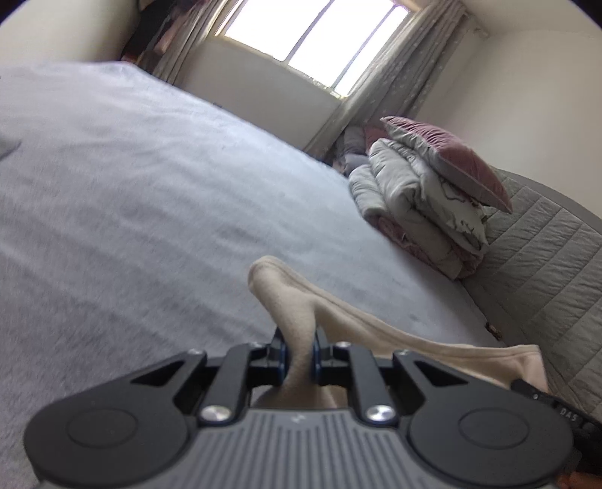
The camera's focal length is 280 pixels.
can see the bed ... Yep
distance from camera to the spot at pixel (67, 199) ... 22.8 cm
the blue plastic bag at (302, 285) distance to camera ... Not in view
